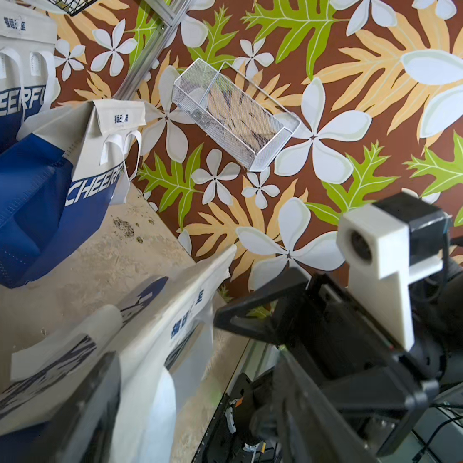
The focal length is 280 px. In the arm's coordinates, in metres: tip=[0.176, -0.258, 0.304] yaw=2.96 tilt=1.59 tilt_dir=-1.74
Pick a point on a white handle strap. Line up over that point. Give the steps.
White handle strap: at (7, 51)
Where the gripper would land: (149, 411)
Gap right in the image ≈ -0.236 m
Gap up in the image ≈ 0.306 m
Image right, in the arm's axes = (cos(yaw), sin(yaw)) = (cos(2.96), sin(2.96)) = (-0.984, 0.181)
Image up, in the arm's axes = (-sin(yaw), cos(yaw)) = (-0.181, -0.984)
Move = gap right × image right + gap up × image up = -0.236 × (-0.984, 0.181) + 0.306 × (-0.181, -0.984) = (0.177, -0.344) m
New position = tip + move = (0.176, -0.258) + (0.177, -0.344) = (0.353, -0.602) m
Distance to move = √(0.177² + (-0.344)²) = 0.387 m
Lined up before moving (within 0.02 m)? 0.387 ≥ 0.02, so no
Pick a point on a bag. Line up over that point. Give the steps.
Bag: at (35, 201)
Where the gripper would land: (149, 411)
Gap right in the image ≈ -0.120 m
Gap up in the image ≈ 0.249 m
Image right, in the arm's axes = (cos(yaw), sin(yaw)) = (cos(2.96), sin(2.96)) = (-0.984, 0.181)
Image up, in the arm's axes = (-sin(yaw), cos(yaw)) = (-0.181, -0.984)
Move = gap right × image right + gap up × image up = -0.120 × (-0.984, 0.181) + 0.249 × (-0.181, -0.984) = (0.073, -0.267) m
New position = tip + move = (0.176, -0.258) + (0.073, -0.267) = (0.249, -0.525) m
Distance to move = √(0.073² + (-0.267)²) = 0.277 m
Lined up before moving (within 0.02 m)? 0.277 ≥ 0.02, so no
